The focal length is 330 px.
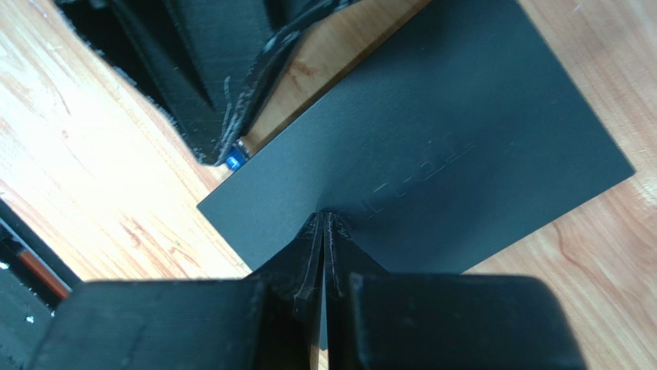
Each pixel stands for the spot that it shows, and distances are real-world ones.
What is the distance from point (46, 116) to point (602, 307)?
1.054ft

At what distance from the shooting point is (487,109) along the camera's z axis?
5.12 inches

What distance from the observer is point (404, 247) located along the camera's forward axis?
0.492ft

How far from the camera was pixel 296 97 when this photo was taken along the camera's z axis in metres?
0.16

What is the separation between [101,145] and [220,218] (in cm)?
9.3

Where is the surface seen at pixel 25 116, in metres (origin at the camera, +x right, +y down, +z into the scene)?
(-0.178, -0.040, 0.196)

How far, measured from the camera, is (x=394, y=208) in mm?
146

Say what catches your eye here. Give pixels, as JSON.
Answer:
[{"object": "plug", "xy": [234, 160]}]

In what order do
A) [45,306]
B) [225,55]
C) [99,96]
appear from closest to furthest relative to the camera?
[225,55]
[99,96]
[45,306]

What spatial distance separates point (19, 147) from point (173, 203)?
105 mm

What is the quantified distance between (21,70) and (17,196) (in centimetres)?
8.1

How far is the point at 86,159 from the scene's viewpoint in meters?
0.20

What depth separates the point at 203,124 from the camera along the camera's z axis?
0.426ft

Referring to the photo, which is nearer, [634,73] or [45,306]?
[634,73]

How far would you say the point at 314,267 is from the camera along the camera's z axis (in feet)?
0.29

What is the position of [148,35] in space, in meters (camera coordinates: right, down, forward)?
(-0.054, -0.045, 0.101)

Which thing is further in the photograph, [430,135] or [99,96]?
[99,96]

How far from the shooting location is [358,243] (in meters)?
0.15
